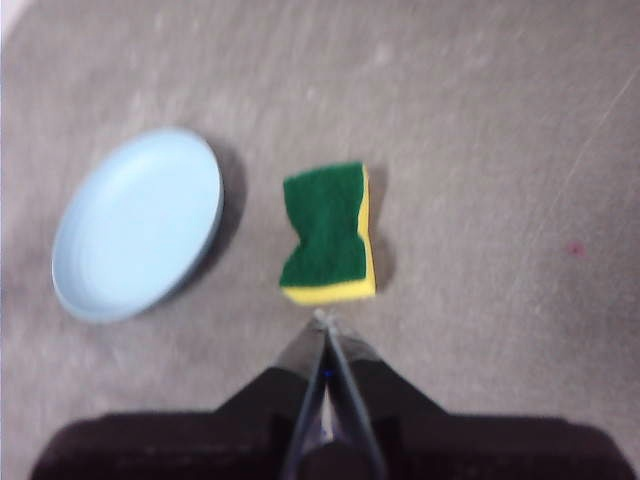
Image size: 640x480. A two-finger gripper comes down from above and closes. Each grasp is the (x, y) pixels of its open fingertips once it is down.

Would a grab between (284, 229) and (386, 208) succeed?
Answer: Yes

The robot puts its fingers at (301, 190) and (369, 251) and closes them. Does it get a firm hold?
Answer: No

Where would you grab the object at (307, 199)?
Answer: [[290, 248], [385, 229]]

